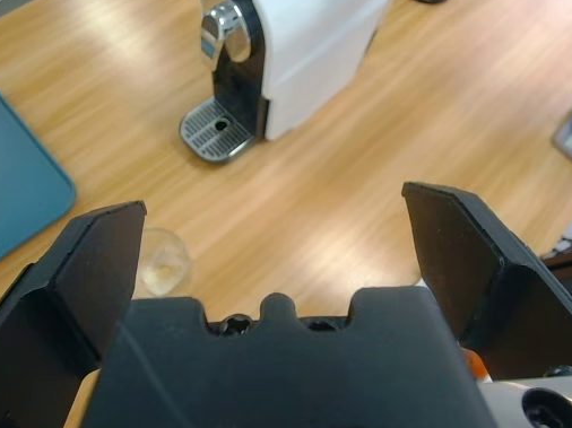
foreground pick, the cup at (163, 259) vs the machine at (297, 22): the machine
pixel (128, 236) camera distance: 0.109 m
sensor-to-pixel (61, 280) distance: 0.075 m
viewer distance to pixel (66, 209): 0.400 m
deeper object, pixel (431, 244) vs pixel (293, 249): pixel (293, 249)
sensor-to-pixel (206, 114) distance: 0.449 m
